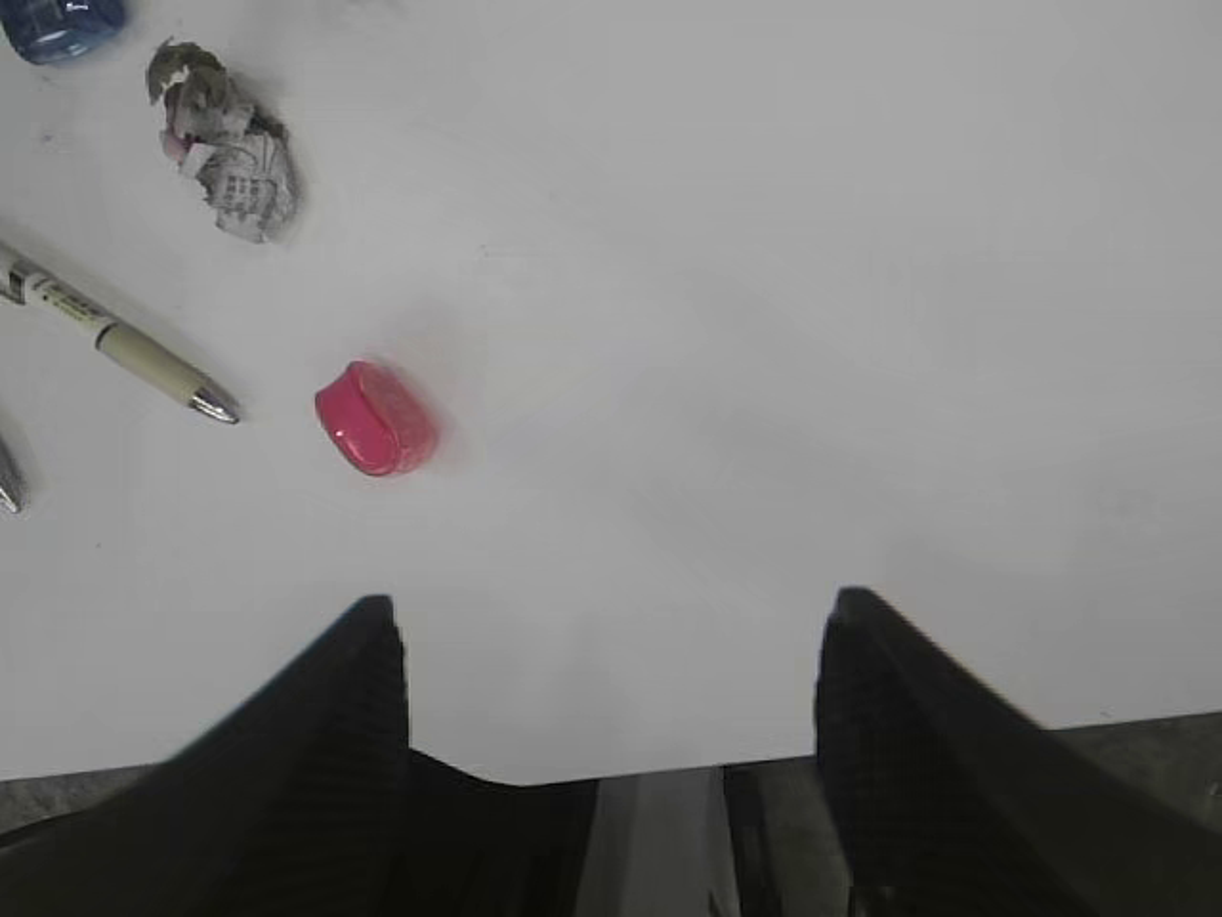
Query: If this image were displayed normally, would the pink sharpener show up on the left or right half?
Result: Left
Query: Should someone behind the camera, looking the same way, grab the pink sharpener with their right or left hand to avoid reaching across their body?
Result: Left
